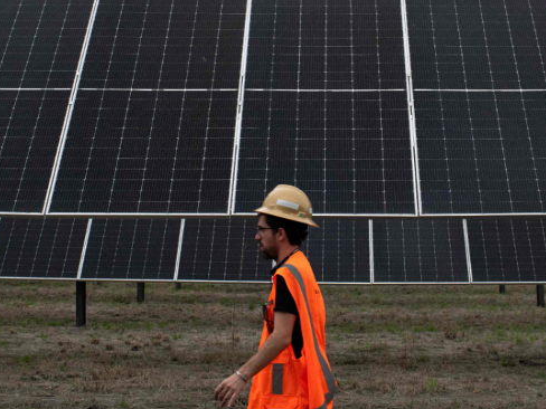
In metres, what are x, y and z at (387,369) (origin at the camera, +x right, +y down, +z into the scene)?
(1.98, 2.85, 14.49)

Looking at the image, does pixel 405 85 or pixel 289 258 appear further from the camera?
pixel 405 85

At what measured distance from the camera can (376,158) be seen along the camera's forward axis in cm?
1153

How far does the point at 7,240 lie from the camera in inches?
538

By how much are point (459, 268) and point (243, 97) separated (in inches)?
164

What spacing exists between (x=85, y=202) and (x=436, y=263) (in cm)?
543

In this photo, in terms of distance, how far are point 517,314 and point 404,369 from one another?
11318mm

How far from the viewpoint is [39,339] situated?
61.9 ft

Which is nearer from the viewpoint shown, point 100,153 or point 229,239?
point 100,153

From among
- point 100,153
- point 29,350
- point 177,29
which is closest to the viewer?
point 100,153

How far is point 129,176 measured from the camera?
37.2ft

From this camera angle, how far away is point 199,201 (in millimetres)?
10870

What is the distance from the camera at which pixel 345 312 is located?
26372 mm

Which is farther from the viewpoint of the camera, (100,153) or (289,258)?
(100,153)

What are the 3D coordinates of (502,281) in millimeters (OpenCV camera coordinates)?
(3276, 1091, 11897)

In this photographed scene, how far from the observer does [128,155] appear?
11743mm

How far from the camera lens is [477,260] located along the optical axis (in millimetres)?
13194

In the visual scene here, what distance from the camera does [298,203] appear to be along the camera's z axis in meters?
4.95

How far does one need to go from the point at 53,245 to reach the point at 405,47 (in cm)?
658

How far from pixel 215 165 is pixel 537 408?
17.9 feet

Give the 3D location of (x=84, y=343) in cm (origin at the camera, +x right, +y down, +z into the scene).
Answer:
(-398, 294, 1793)

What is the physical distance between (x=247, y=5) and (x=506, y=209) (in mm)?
6238

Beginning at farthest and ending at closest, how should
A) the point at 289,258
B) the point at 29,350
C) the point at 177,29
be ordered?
the point at 29,350
the point at 177,29
the point at 289,258
